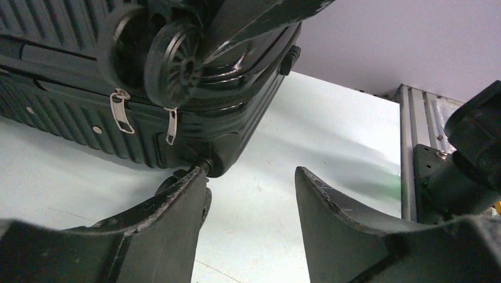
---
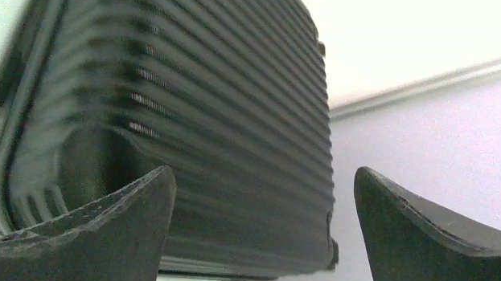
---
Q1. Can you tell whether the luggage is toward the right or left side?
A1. Left.

